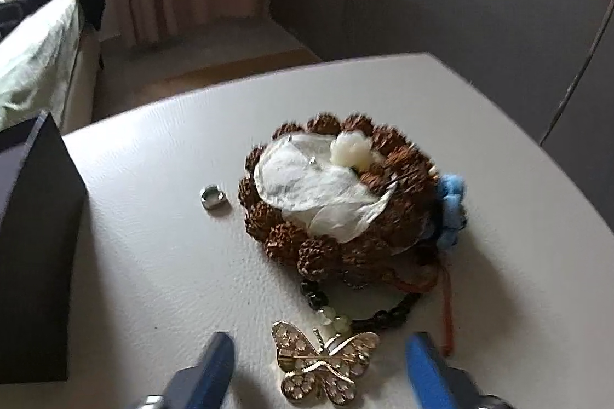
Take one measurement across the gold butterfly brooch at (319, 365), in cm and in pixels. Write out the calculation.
True size: about 3.3 cm
Edge pixels: (277, 360), (365, 371)
Size in pixels = sqrt((365 - 277)^2 + (371 - 360)^2) = 89 px
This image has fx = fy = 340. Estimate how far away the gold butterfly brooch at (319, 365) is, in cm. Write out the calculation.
Depth = focal length * true size / size in pixels = 340 * 3.3 / 89 = 12.6 cm
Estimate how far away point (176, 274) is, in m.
0.139
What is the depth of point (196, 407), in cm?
7.2
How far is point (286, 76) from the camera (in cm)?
23.2
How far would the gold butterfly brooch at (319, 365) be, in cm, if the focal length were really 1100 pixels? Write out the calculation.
Depth = focal length * true size / size in pixels = 1100 * 3.3 / 89 = 40.8 cm
